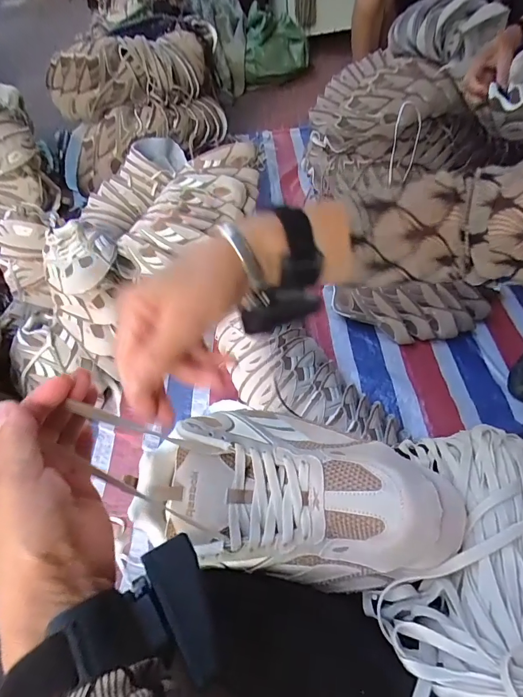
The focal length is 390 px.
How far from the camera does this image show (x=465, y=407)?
2.830 ft

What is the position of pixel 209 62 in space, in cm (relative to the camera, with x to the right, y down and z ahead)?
(-19.4, -107.5, 146.0)

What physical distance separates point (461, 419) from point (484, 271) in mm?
634

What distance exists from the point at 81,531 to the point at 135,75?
1.39 m

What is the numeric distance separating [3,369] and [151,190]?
610 millimetres

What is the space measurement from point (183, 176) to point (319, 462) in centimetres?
92.6

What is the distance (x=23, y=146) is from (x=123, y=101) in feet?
1.20

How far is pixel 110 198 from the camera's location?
1.05 m

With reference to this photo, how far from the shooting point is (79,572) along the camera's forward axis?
0.19 metres

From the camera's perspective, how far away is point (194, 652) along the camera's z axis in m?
0.19

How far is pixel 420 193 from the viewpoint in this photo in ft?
0.95

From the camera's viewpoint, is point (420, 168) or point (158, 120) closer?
point (420, 168)

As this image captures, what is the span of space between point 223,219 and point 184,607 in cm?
96.9

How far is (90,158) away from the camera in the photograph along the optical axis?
1250 mm

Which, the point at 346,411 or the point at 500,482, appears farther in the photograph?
the point at 346,411

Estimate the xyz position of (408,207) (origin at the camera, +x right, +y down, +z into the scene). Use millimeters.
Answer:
(109, -104, 287)

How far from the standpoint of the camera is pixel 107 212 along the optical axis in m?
1.03

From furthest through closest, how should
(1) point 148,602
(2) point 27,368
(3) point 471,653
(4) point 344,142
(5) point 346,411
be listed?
(4) point 344,142, (2) point 27,368, (5) point 346,411, (3) point 471,653, (1) point 148,602

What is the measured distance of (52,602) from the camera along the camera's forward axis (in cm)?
17.7

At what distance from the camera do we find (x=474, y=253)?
298 millimetres

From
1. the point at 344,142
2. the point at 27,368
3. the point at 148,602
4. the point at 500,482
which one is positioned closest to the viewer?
the point at 148,602

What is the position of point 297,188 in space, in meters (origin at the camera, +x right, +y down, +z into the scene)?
(0.135, -0.608, 1.475)
